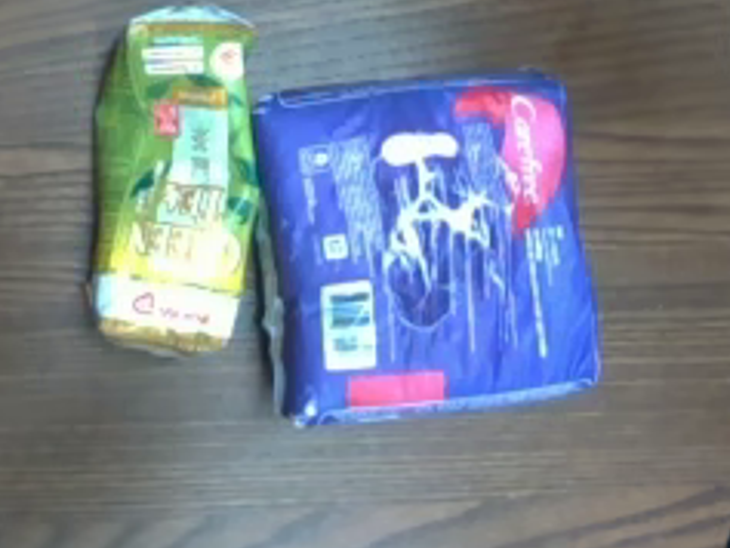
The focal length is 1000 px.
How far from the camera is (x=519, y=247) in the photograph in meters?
0.397

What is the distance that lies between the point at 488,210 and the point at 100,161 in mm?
157

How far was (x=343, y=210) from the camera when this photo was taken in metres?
0.385

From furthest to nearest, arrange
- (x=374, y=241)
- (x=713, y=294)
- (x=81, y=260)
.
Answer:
(x=713, y=294) > (x=81, y=260) > (x=374, y=241)

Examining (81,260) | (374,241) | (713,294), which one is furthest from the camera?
(713,294)

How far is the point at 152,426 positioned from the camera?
42.8 centimetres

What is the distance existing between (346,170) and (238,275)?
5.9cm

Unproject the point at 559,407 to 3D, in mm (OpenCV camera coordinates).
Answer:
(82, 58, 469)

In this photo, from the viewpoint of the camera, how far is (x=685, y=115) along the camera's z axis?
1.569ft

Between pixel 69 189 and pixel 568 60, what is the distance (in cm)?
22.9

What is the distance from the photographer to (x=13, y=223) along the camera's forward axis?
1.346 feet

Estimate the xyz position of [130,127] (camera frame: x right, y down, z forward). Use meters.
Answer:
(-0.094, -0.059, 0.391)

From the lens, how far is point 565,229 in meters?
0.404

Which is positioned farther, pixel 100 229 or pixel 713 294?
pixel 713 294

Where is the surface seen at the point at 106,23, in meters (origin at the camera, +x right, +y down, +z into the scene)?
(-0.112, -0.109, 0.417)

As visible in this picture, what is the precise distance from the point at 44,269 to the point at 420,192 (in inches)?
6.35

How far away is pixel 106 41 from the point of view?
1.367ft

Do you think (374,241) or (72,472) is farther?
(72,472)

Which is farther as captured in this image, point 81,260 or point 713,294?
point 713,294

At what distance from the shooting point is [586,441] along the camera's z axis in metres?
0.473

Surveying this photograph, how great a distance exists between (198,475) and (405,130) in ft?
0.564

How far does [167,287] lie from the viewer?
1.269 feet
